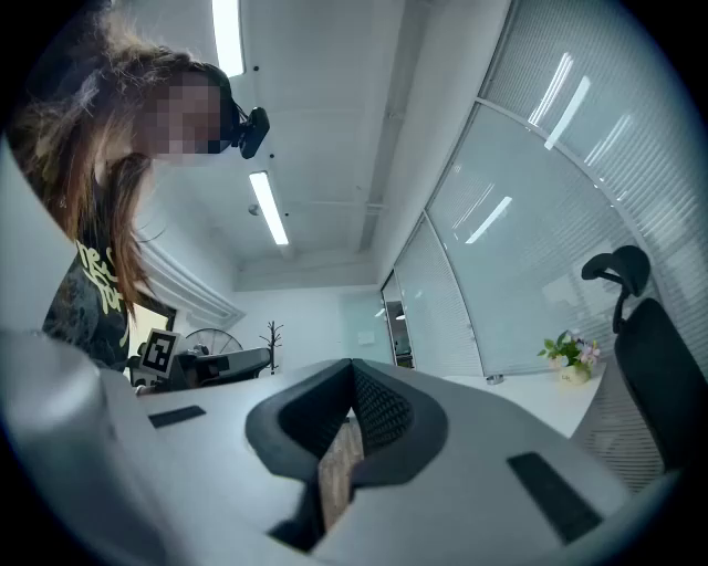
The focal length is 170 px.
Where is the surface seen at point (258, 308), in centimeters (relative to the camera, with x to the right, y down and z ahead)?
(-182.0, 56.9, 283.5)

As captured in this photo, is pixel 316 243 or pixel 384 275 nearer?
pixel 384 275

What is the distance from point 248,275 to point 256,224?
3.944 feet

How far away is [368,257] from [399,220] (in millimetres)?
1617

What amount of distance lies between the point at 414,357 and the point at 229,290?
3.444 metres

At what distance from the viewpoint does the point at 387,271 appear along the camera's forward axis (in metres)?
2.696

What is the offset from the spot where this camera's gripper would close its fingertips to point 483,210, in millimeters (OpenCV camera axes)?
(831, -491, 768)

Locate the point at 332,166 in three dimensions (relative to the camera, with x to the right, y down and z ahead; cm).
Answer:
(-31.4, -151.6, 199.3)

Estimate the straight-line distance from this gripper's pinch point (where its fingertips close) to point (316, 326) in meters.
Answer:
2.866

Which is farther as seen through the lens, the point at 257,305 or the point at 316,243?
the point at 316,243

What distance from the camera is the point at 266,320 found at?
9.052 ft

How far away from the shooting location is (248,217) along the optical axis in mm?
2381

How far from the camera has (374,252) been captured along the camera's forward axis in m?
3.399

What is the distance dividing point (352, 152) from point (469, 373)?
8.682ft

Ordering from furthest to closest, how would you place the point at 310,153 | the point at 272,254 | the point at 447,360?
the point at 272,254 > the point at 310,153 > the point at 447,360

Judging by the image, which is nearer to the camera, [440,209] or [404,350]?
[440,209]

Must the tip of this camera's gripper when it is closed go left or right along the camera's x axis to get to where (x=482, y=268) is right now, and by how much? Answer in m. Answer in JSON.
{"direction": "right", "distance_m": 0.842}

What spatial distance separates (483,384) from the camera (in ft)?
2.480

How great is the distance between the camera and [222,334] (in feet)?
4.566

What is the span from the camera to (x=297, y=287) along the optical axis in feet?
10.337

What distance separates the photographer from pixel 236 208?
2.166 meters

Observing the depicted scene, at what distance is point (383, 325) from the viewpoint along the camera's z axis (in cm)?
287.8

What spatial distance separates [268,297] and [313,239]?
4.752 ft

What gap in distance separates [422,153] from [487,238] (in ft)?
3.753

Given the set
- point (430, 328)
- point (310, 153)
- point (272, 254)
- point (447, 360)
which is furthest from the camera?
point (272, 254)

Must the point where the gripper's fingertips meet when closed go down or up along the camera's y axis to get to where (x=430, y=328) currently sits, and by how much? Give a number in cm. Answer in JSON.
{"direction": "down", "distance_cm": 46.1}

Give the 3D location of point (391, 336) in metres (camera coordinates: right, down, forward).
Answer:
(0.619, 1.020, 2.803)
